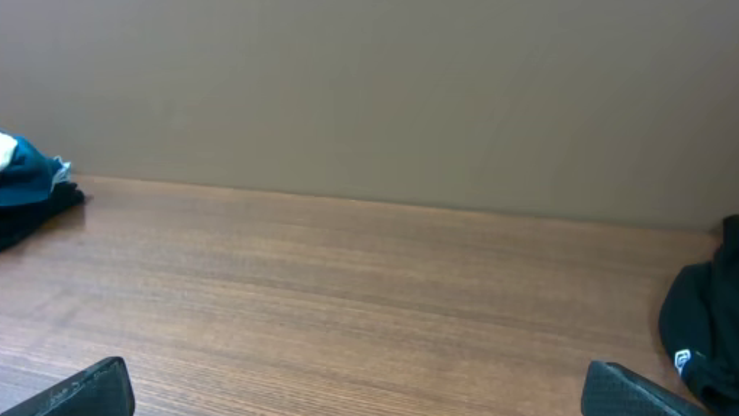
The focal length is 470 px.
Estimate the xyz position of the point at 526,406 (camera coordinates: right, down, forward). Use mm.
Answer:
(111, 140, 330)

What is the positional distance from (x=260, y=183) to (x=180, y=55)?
0.204m

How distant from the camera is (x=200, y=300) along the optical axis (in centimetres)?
44.5

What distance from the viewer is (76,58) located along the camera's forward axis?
26.88 inches

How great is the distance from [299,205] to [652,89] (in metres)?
0.443

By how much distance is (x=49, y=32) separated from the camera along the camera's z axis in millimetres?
675

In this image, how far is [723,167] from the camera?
523 mm

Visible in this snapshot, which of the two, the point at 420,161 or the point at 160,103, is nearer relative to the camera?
the point at 420,161

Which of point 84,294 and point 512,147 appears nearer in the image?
point 84,294

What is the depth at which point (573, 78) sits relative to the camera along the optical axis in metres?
0.522

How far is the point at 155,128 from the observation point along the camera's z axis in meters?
0.698

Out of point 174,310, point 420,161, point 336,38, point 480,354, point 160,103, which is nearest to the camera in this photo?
point 480,354

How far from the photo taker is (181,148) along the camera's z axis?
2.301 feet

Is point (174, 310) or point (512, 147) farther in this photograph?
point (512, 147)

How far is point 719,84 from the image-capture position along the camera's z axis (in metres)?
0.488

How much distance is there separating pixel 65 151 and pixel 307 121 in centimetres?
44.1

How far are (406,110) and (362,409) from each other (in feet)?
1.223

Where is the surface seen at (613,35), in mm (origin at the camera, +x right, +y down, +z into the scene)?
(257, -182, 493)

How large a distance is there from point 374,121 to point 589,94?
0.253m

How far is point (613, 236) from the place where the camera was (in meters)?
0.556

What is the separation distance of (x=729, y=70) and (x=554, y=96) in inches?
6.69

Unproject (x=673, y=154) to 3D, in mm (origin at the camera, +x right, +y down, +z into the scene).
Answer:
(344, -61, 530)

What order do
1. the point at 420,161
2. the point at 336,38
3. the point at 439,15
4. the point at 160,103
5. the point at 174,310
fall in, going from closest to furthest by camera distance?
the point at 174,310 → the point at 439,15 → the point at 336,38 → the point at 420,161 → the point at 160,103
